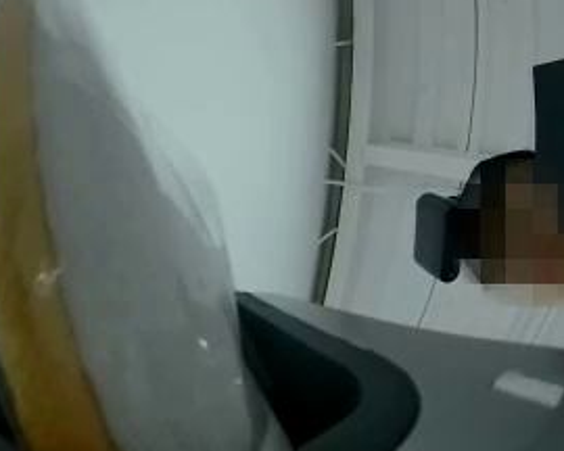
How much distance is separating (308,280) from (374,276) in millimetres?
376

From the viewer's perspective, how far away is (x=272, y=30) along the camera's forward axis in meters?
0.885

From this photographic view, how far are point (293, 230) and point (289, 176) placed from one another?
290mm

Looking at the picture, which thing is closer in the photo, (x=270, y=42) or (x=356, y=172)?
(x=270, y=42)

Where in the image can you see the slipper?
(113, 326)

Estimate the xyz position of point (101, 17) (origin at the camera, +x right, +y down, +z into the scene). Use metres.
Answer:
(-0.278, -0.335, 0.376)

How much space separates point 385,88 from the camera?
5.012ft

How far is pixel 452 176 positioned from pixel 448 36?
0.650 metres

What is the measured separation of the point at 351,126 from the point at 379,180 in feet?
1.019

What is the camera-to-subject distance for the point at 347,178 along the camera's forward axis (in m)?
1.683

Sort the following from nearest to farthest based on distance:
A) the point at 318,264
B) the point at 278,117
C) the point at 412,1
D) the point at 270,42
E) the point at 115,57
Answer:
the point at 115,57 → the point at 270,42 → the point at 278,117 → the point at 412,1 → the point at 318,264

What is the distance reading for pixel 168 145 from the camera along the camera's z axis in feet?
1.955

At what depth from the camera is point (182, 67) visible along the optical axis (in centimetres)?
58.3

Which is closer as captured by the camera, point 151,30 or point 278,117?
point 151,30

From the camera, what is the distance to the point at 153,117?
550 mm

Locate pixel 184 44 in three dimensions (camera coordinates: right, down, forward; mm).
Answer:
(-189, -380, 569)

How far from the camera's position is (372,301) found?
1.964 metres

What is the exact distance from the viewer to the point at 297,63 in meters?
1.107
